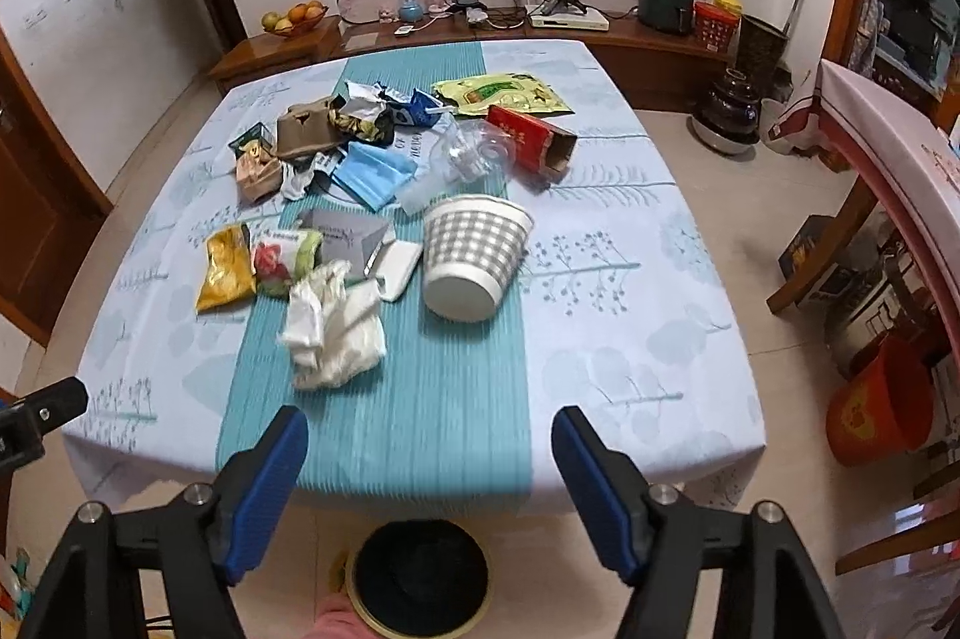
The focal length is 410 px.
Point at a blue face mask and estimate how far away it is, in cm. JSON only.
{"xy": [370, 173], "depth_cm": 38.7}
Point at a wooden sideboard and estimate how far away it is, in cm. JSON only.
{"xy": [662, 71], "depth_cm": 131.9}
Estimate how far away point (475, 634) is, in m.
0.633
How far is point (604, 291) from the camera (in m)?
0.297
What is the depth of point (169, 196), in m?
0.463
